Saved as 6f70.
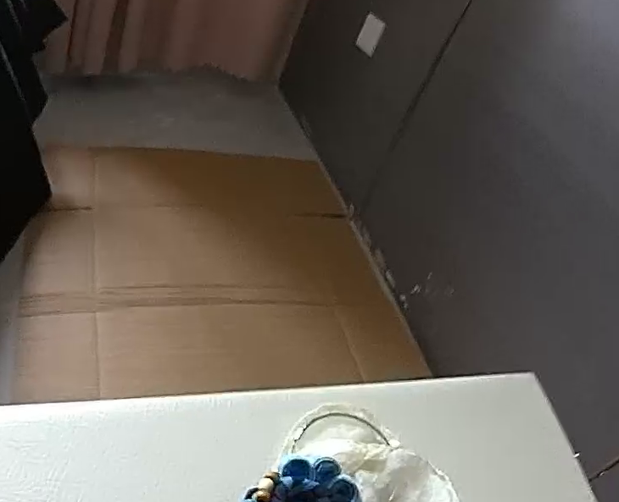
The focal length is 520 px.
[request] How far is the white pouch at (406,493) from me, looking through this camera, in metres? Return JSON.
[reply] {"result_m": 0.197}
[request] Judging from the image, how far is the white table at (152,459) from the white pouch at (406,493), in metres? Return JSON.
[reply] {"result_m": 0.106}
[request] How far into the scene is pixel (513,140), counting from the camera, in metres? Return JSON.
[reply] {"result_m": 0.766}
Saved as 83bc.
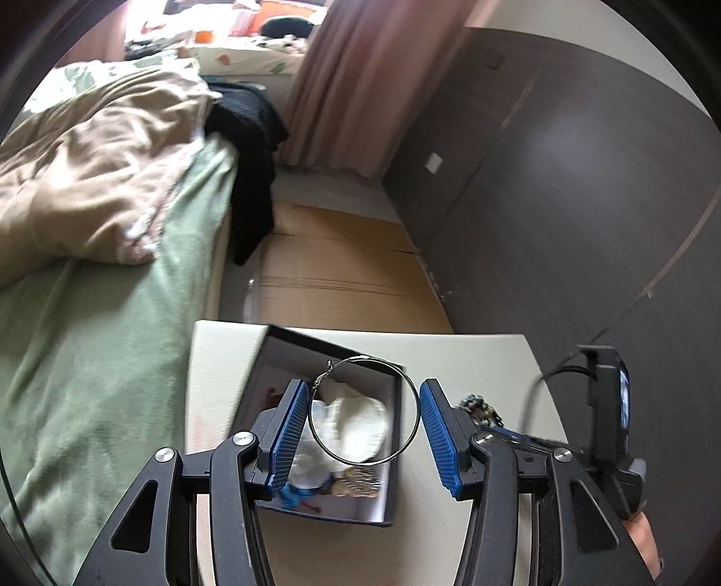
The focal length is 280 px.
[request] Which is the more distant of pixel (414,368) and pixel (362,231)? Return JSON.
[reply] {"result": "pixel (362,231)"}
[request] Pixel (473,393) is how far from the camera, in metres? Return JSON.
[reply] {"result_m": 0.282}
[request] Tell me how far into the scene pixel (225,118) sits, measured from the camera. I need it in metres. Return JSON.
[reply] {"result_m": 0.429}
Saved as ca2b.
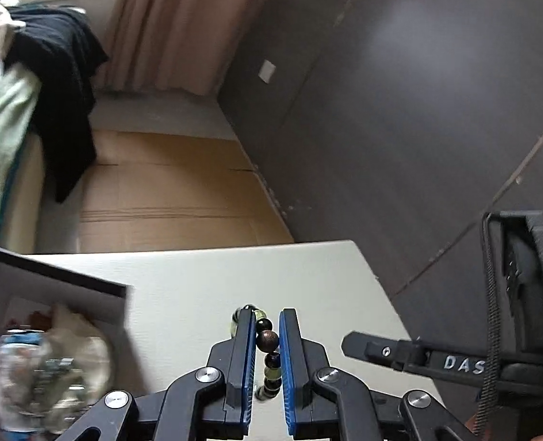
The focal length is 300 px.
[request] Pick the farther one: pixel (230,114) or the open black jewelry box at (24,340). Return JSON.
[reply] {"result": "pixel (230,114)"}
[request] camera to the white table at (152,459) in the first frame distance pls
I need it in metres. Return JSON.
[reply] {"result_m": 0.185}
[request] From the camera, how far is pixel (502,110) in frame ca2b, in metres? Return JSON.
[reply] {"result_m": 0.445}
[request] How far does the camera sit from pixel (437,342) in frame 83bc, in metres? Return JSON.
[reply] {"result_m": 0.308}
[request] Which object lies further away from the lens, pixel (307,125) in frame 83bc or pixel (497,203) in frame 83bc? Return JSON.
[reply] {"result": "pixel (307,125) in frame 83bc"}
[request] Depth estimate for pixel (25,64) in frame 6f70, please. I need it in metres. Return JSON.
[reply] {"result_m": 0.822}
